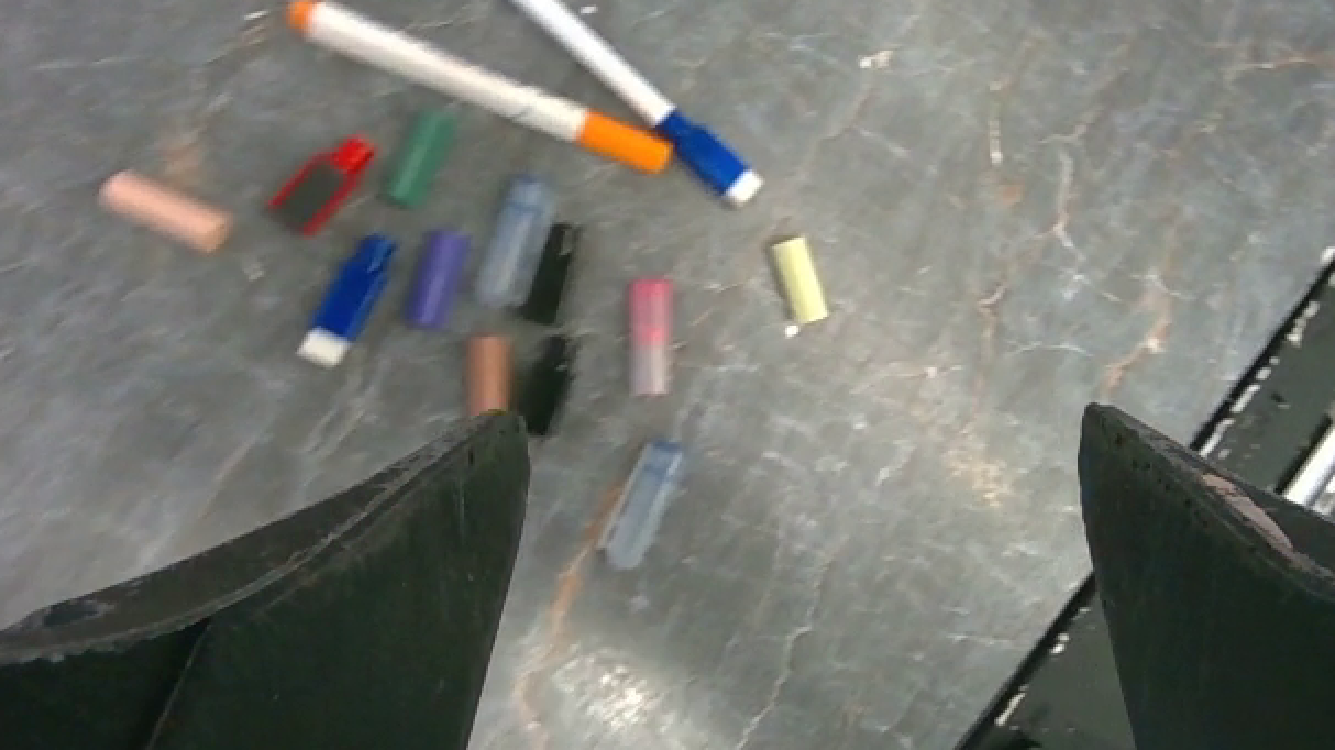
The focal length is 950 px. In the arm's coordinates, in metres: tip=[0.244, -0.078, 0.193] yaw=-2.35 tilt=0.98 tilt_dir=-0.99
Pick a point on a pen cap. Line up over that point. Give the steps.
Pen cap: at (649, 293)
Spot straight below the gripper: (640, 402)
Offset right in the image ≈ 0.002 m
Offset up in the image ≈ 0.037 m
Image right, in the arm's axes = (cos(yaw), sin(yaw)) = (cos(-2.35), sin(-2.35)) = (-0.703, -0.711)
Image up, in the arm's axes = (-sin(yaw), cos(yaw)) = (0.711, -0.703)
Move = offset right · image right + offset up · image up = 0.002 · (-0.703, -0.711) + 0.037 · (0.711, -0.703) = (0.025, -0.027) m
Target = tip + move = (0.244, -0.078) + (0.025, -0.027) = (0.269, -0.105) m
Length of the move = √(0.025² + (-0.027)²) = 0.037 m
Lined up already (within 0.02 m)? 0.037 ≥ 0.02, so no
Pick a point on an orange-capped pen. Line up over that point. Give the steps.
Orange-capped pen: at (333, 25)
Spot straight below the gripper: (640, 402)
Offset right in the image ≈ -0.097 m
Offset up in the image ≈ 0.118 m
Image right, in the arm's axes = (cos(yaw), sin(yaw)) = (cos(-2.35), sin(-2.35)) = (-0.703, -0.711)
Image up, in the arm's axes = (-sin(yaw), cos(yaw)) = (0.711, -0.703)
Move = offset right · image right + offset up · image up = -0.097 · (-0.703, -0.711) + 0.118 · (0.711, -0.703) = (0.152, -0.014) m
Target = tip + move = (0.244, -0.078) + (0.152, -0.014) = (0.396, -0.092) m
Length of the move = √(0.152² + (-0.014)²) = 0.153 m
Lined up already (within 0.02 m)? 0.153 ≥ 0.02, so no
